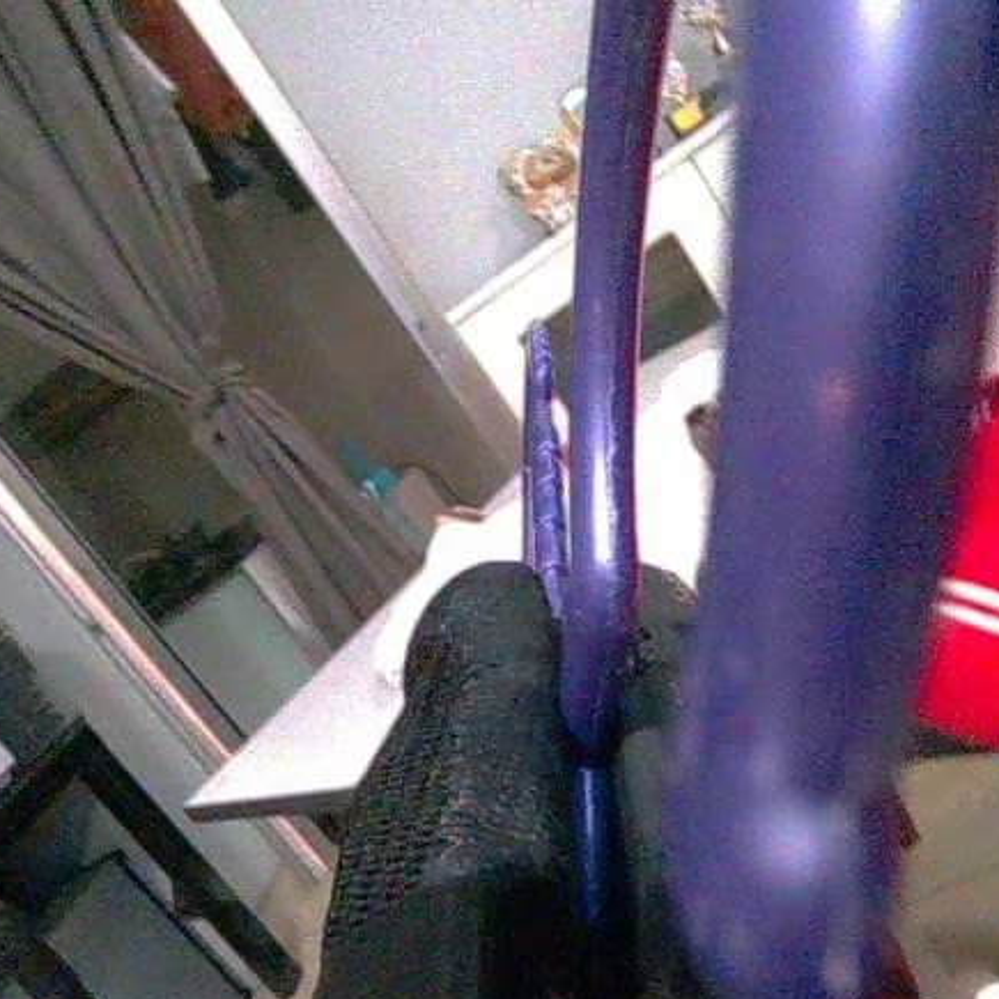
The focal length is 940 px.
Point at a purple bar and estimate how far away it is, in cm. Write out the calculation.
Position in the image: (846, 460)
Endpoints: (712, 503), (954, 527)
Span in the image = sqrt((954 - 712)**2 + (527 - 503)**2) = 243 px
True span ~ 1.3 cm
Depth = focal length * true span / span in the image = 940 * 1.3 / 243 = 5.0 cm
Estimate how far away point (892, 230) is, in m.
0.05
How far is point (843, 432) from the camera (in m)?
0.05
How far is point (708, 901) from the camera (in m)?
0.06
